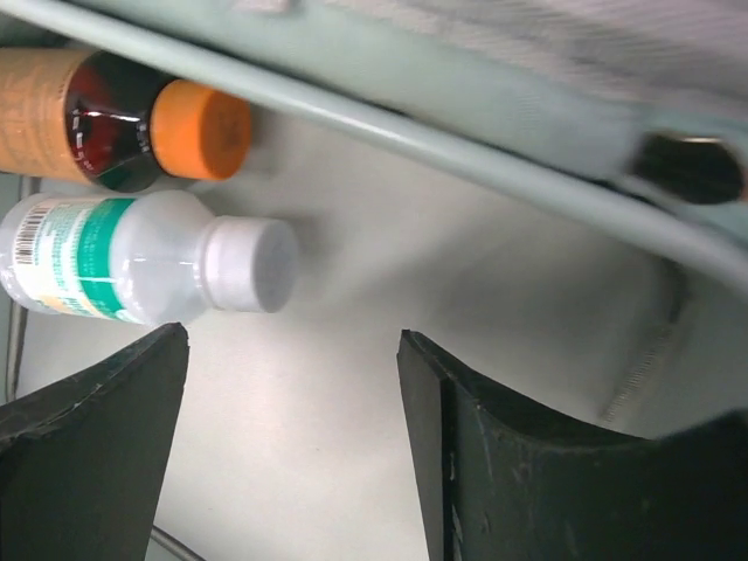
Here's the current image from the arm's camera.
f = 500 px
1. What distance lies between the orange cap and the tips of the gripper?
~2.7 inches
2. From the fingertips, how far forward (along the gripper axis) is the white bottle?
~0.7 inches
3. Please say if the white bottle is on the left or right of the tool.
Left
